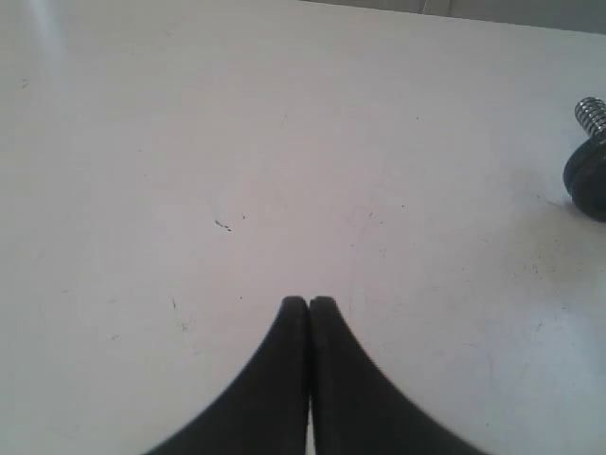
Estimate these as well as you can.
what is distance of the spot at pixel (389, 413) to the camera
~6.9 centimeters.
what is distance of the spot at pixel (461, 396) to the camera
~24.2 centimeters.
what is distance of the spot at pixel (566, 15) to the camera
~85.5 centimeters.
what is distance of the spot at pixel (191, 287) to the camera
~27.5 centimeters.
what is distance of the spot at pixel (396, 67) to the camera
~55.3 centimeters.
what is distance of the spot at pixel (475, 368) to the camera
~25.6 centimeters.
